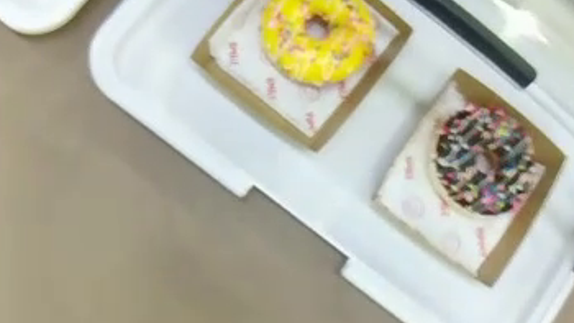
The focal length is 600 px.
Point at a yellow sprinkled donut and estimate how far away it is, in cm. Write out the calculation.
Pixel: (317, 25)
Edges: (263, 31), (374, 31)
Size in the image = 374 − 263 = 111 px
Physical size ≈ 9.3 cm
Distance from the camera = focal length × physical size ÷ size in the image = 600 × 9.3 ÷ 111 = 50.3 cm
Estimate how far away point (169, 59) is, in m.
0.488
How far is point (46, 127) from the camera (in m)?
0.478
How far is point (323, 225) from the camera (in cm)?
49.6
